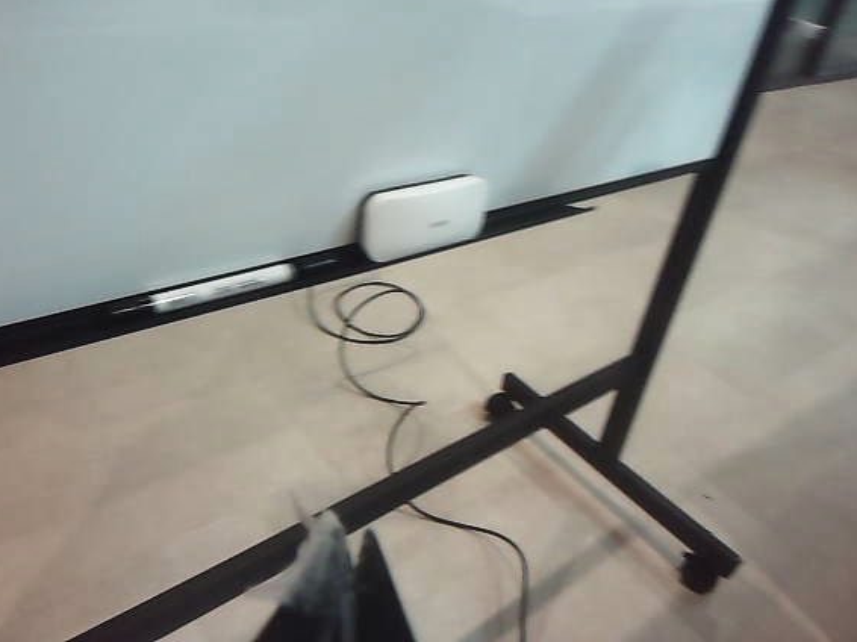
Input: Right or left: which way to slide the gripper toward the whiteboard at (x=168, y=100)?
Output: The whiteboard at (x=168, y=100)? left.
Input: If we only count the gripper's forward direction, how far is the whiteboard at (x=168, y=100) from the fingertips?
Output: 37.6 centimeters ahead.
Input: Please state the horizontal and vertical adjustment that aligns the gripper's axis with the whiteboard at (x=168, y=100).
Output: It's 15.3 centimeters left and 3.4 centimeters down in the gripper's frame.
